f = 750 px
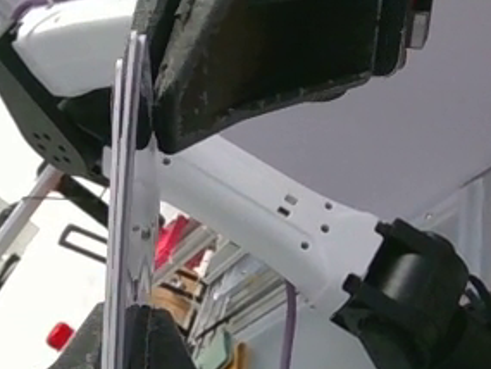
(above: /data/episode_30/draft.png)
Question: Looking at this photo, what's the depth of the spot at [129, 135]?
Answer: In this image, the depth of the spot at [129, 135] is roughly 0.129 meters.

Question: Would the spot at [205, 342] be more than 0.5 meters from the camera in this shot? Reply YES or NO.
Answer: YES

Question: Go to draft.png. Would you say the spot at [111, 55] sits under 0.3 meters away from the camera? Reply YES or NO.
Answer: NO

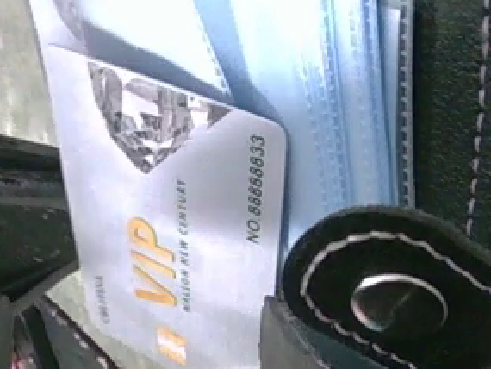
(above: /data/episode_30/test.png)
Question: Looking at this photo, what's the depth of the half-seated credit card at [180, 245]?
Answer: Along the camera's viewing axis, the half-seated credit card at [180, 245] is 0.155 meters out.

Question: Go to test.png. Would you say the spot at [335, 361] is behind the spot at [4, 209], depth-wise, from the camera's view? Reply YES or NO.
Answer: NO

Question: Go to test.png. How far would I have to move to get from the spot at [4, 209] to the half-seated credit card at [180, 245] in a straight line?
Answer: In the real scene, the spot at [4, 209] and the half-seated credit card at [180, 245] are separated by 0.044 meters, point to point.

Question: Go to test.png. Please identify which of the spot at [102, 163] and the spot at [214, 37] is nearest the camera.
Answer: For the spot at [102, 163] versus the spot at [214, 37], closer to the camera is the spot at [214, 37].

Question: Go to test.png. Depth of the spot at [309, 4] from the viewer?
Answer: The image puts the spot at [309, 4] at a depth of 0.106 meters.

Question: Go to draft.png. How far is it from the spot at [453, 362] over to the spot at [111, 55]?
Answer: The spot at [111, 55] lies at a distance from the spot at [453, 362] of about 0.312 meters.

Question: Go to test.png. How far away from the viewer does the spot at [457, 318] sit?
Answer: From the lens, the spot at [457, 318] is about 0.103 meters away.

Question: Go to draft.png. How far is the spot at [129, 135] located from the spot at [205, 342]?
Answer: The spot at [129, 135] and the spot at [205, 342] sit about 1.017 meters from each other.

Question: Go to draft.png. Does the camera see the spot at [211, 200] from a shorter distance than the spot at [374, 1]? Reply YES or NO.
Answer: NO

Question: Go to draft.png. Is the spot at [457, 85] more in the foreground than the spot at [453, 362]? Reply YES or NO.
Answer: NO

